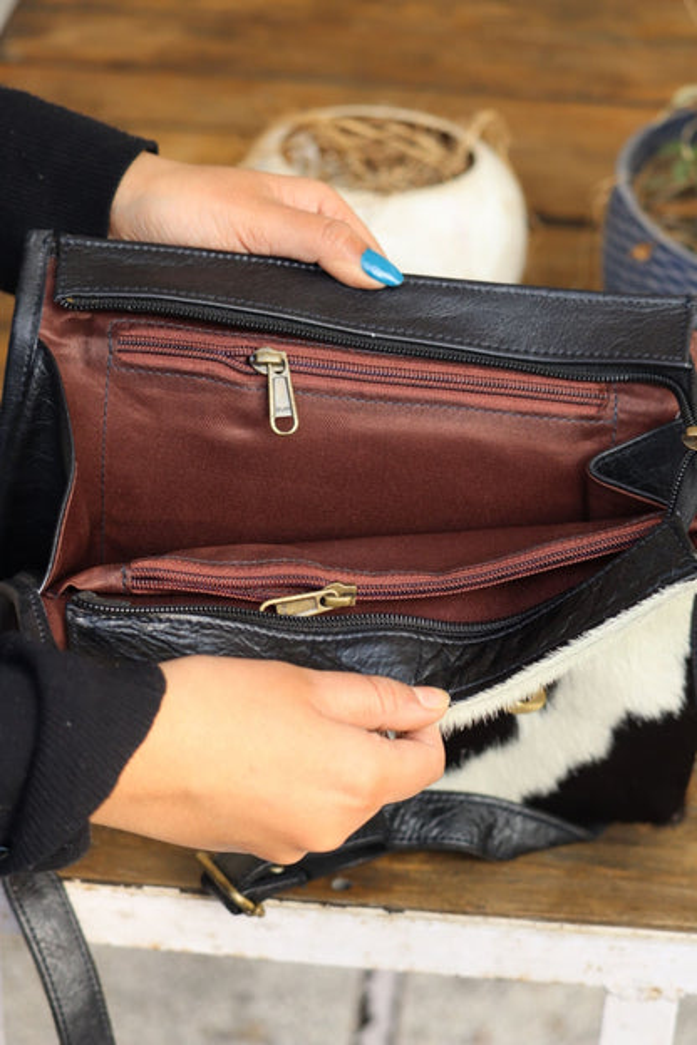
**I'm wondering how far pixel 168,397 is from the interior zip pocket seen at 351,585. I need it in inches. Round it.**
Around 4 in

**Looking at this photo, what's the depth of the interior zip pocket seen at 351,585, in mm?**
Around 649 mm

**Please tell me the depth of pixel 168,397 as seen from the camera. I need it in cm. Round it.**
Around 70 cm

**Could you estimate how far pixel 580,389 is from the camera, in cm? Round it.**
Around 68 cm

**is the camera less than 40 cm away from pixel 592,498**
No

